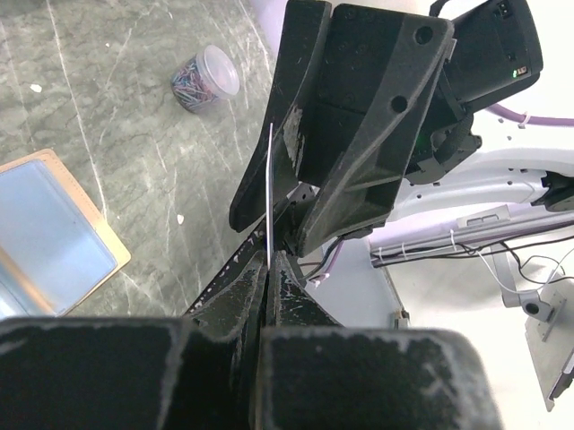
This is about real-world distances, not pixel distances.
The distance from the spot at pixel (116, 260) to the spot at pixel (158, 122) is 15.9 cm.
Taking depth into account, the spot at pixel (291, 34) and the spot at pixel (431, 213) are 70.4 cm apart.
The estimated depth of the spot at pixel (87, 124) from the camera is 29.6 cm.
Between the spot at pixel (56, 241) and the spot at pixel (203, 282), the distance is 15.1 cm.
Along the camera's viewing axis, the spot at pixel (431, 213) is 79.4 cm out.
